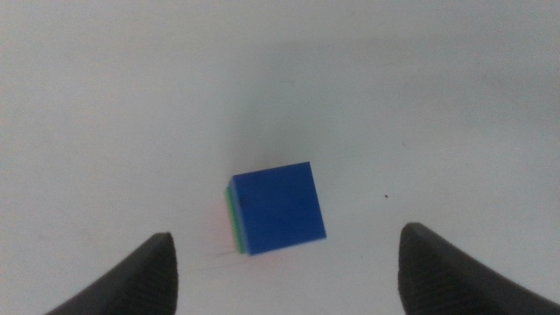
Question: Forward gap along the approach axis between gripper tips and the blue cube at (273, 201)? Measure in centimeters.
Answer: approximately 12.1 centimeters

